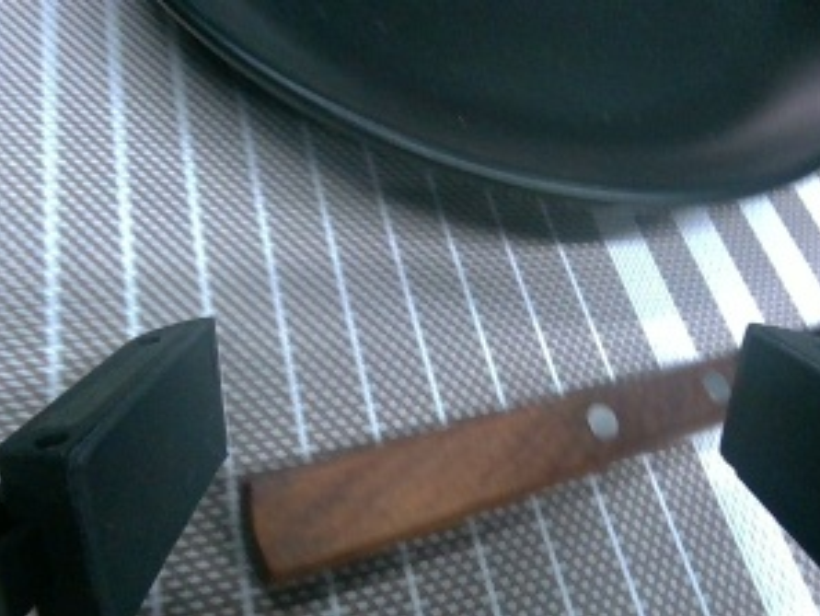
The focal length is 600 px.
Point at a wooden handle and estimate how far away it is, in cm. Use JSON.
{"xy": [332, 509], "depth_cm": 9.0}
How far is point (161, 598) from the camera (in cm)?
8.9
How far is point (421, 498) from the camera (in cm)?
9.4
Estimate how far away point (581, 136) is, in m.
0.136
